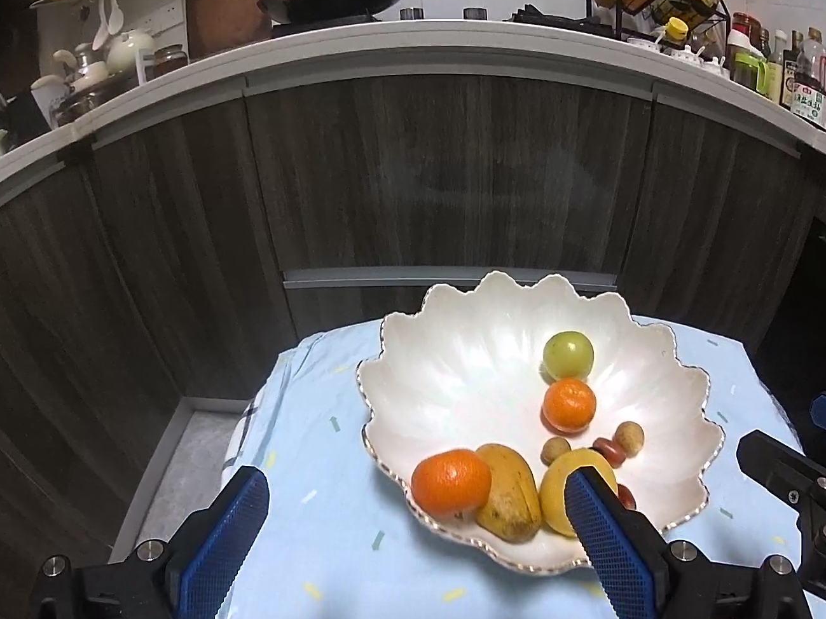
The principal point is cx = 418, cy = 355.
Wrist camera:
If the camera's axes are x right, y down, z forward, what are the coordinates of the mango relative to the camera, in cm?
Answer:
5.6, 8.2, 23.2
